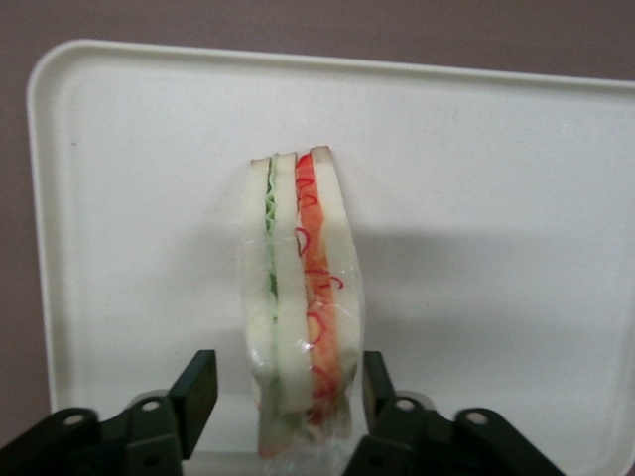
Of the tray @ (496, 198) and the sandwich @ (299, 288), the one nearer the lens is the sandwich.
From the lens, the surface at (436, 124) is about 220 mm away.
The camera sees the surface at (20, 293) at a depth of 232 mm.
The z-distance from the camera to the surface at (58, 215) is 221 mm.
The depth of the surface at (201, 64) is 210 mm.
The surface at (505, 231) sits 234 mm from the camera.
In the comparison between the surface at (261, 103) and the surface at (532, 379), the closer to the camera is the surface at (261, 103).
